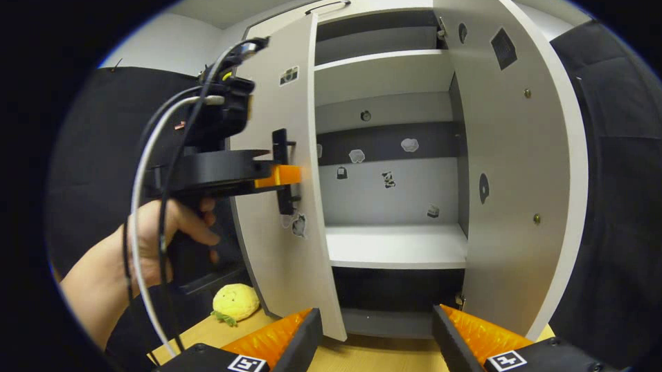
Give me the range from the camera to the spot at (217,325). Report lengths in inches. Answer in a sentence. In camera coordinates, the spot at (217,325) has a depth of 22.5 inches.
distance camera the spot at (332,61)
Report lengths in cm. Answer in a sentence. From the viewpoint of this photo, the spot at (332,61) is 64.4 centimetres away.
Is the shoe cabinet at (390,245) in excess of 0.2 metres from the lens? yes
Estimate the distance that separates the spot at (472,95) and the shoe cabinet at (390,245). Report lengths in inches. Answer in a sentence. From the spot at (472,95) to the shoe cabinet at (390,245) it is 15.8 inches.
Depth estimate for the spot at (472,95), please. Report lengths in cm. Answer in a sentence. From where the picture was taken, the spot at (472,95) is about 24.3 centimetres away.
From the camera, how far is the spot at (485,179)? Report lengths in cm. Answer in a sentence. The spot at (485,179) lies at roughly 23.1 centimetres from the camera.
